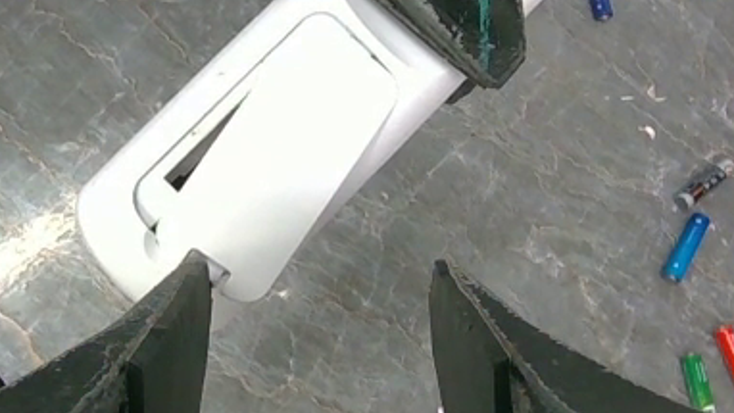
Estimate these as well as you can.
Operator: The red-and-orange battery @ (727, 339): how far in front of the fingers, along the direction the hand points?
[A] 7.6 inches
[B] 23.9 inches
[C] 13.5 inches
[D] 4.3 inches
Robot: D
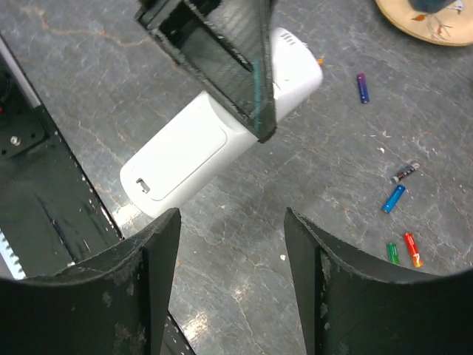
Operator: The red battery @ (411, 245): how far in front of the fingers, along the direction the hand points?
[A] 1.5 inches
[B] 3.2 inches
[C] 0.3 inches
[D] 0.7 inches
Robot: B
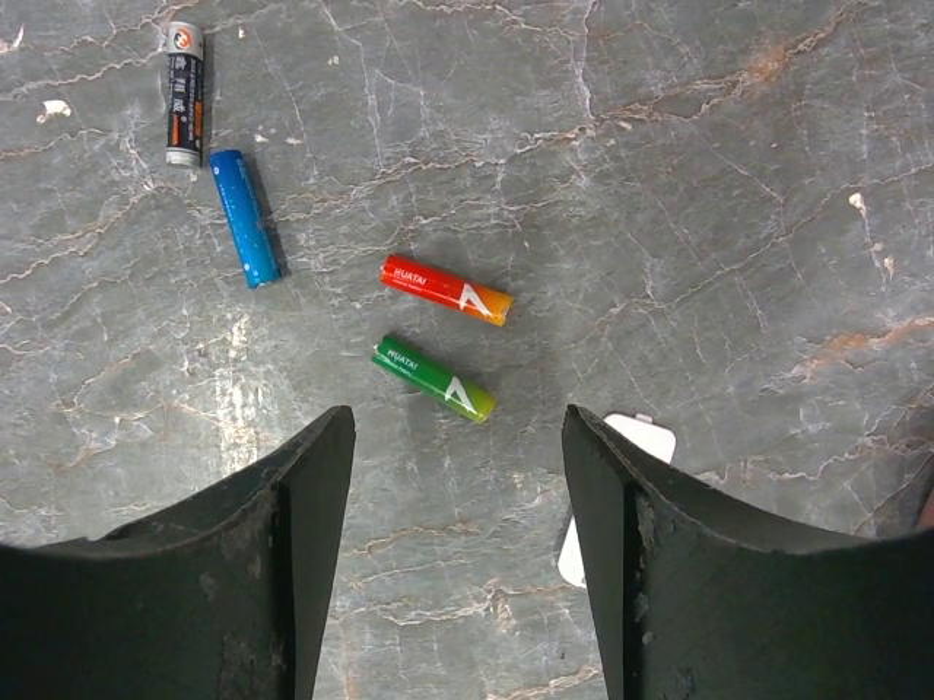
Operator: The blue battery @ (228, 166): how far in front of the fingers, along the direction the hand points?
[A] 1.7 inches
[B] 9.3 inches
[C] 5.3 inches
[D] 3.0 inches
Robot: D
